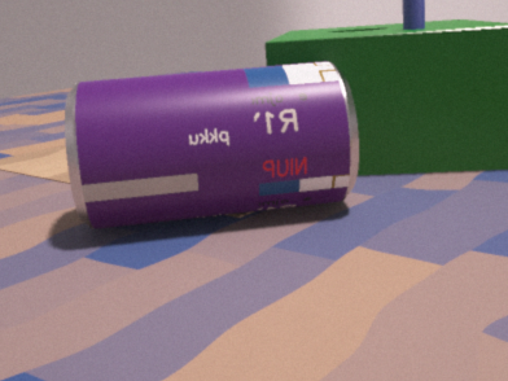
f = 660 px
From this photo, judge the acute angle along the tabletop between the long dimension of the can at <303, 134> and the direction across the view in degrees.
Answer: 7°.
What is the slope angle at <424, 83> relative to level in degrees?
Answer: 90°.
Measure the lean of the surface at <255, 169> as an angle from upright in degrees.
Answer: 11°.
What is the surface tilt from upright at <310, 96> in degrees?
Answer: 40°.
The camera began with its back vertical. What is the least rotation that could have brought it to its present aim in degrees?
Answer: 15°.
